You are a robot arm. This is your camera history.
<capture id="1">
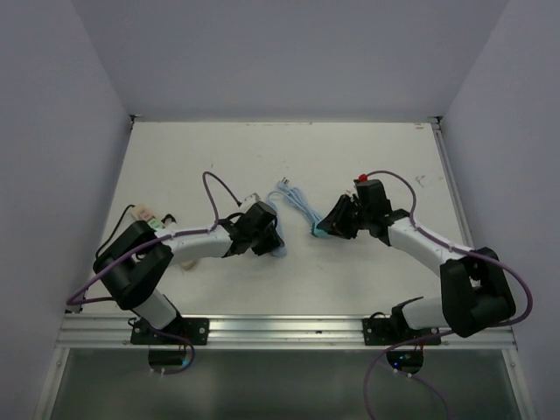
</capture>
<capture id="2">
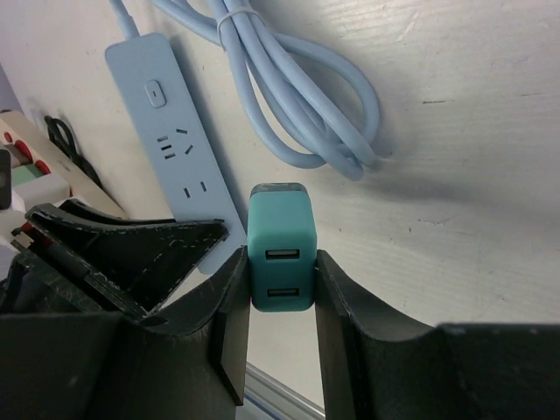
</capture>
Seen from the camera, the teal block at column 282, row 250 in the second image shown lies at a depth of 0.13m.
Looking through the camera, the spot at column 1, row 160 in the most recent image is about 0.23m away.
